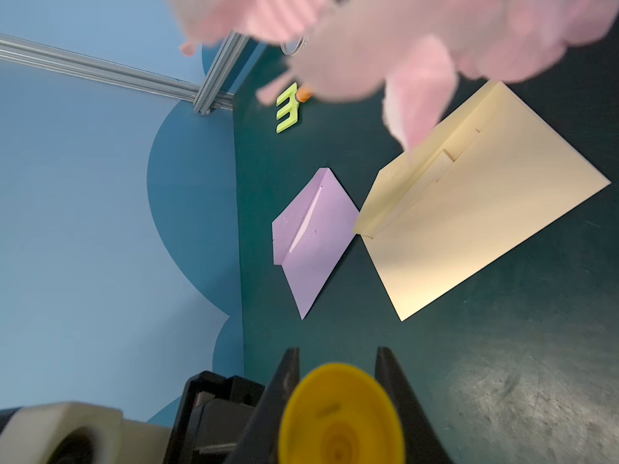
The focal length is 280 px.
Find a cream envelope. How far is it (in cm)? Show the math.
Location: (493, 177)
Edges: (369, 252), (553, 130)
Span in pixels = √((553 − 369)² + (252 − 130)²) = 221 px
Real span ≈ 21.4 cm
Distance = focal length × real span ÷ span in pixels = 280 × 21.4 ÷ 221 = 27.1 cm
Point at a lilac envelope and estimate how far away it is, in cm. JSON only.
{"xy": [314, 226], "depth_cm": 45.8}
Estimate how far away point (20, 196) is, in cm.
52.7
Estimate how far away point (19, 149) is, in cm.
54.0
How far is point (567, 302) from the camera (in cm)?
20.7
